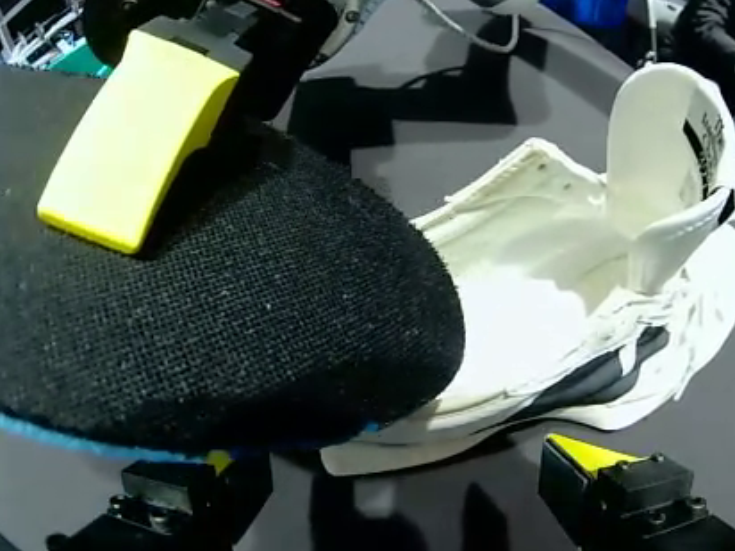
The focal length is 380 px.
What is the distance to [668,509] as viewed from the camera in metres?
0.049

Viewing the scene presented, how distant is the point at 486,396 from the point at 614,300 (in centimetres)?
4.9

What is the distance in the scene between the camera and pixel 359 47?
45.2cm

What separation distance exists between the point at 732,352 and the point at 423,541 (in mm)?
247

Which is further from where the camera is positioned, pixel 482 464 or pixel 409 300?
pixel 482 464

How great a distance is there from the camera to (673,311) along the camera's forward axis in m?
0.108

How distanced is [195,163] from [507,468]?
18.8 cm

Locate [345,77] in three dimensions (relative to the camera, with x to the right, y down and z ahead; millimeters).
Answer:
(-33, -231, 399)

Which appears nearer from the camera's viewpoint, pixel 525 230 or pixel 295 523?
pixel 525 230

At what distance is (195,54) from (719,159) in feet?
0.395

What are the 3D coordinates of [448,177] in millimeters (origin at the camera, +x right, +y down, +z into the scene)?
(62, -77, 284)

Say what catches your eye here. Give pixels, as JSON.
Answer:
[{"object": "shoe", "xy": [578, 291]}]

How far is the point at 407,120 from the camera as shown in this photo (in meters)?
0.333

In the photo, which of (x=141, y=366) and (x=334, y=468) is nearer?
(x=141, y=366)

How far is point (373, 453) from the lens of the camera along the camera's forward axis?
18.1 cm

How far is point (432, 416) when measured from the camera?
111 mm

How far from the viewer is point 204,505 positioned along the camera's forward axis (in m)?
0.066

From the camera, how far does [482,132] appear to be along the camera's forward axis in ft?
1.029
